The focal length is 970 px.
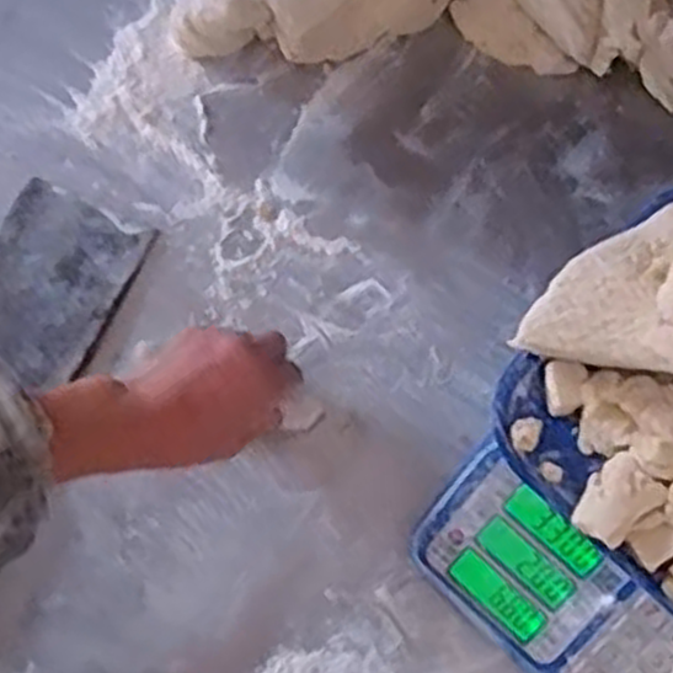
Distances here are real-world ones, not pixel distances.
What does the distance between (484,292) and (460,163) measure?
10.7 centimetres

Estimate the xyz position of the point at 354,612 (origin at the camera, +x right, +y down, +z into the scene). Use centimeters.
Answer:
(1.3, 17.8, 65.5)

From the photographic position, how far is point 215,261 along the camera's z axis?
71.8 centimetres

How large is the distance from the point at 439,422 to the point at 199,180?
0.256m

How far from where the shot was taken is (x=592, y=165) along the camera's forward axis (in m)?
0.736

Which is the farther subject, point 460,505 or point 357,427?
point 357,427

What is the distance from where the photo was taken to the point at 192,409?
0.570m

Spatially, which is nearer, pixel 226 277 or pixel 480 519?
pixel 480 519

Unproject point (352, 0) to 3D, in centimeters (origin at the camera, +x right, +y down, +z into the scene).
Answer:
(1.2, -25.7, 72.4)

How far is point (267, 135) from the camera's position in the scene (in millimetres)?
746

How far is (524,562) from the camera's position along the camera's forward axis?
2.021 feet

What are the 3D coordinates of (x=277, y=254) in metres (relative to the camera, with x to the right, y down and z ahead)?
(-0.043, -0.062, 0.722)

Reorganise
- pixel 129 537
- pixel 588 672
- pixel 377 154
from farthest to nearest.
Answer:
1. pixel 377 154
2. pixel 129 537
3. pixel 588 672

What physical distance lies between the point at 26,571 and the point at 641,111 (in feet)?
1.837

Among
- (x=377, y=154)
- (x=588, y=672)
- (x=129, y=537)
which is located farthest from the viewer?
(x=377, y=154)

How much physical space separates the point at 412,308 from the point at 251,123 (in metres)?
0.194

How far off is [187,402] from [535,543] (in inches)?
9.12

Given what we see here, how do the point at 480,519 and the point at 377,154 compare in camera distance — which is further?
the point at 377,154

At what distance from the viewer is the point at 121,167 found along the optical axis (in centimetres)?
74.1

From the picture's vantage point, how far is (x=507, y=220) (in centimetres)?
72.2

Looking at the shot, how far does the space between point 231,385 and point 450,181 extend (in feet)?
0.849

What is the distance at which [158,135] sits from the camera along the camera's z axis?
0.749 metres

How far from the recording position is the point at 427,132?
2.450 feet
